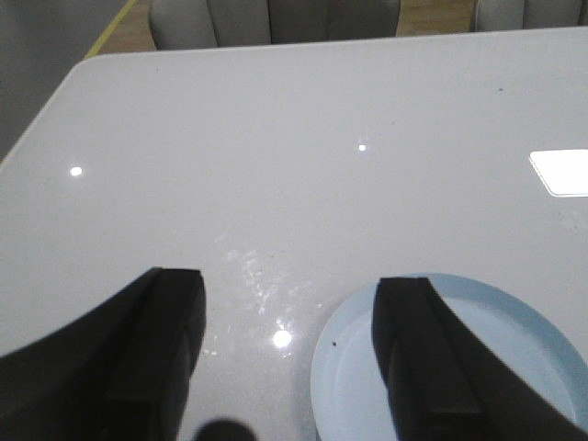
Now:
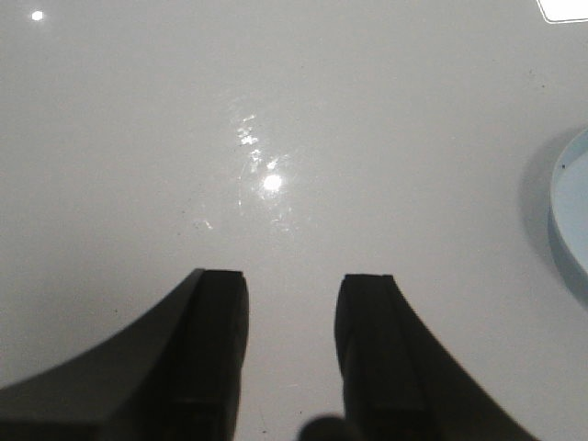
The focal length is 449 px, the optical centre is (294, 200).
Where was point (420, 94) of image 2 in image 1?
[446, 230]
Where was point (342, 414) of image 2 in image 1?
out of view
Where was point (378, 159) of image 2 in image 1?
hidden
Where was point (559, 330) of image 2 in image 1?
out of view
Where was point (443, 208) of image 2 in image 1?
hidden
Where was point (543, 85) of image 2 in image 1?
[572, 229]
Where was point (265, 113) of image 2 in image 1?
[288, 241]
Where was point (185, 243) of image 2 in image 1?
hidden
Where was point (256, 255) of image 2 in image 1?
[271, 393]
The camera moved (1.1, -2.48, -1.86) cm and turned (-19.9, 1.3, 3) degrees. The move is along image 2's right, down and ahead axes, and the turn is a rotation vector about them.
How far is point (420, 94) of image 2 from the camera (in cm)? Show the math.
Same point in image 1: (446, 230)
Lens distortion: small
Corrected for the turn = (446, 230) rotated by (19.9, -1.3, -3) degrees = (438, 63)
Shift in y = 63 - 94 = -31 px
Pixels from centre = 63 - 200 = -137 px
Depth = (focal length × move down - pixels from centre × move ahead) / shift = (449 × (-2.48) - (-137) × (-1.86)) / (-31) = (-1113.52 - 254.82) / (-31) = -1368.34 / (-31) = 44.1 cm
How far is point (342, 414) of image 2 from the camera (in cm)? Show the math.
Same point in image 1: out of view, so can't triangulate
Estimated depth ≈ 30.6 cm
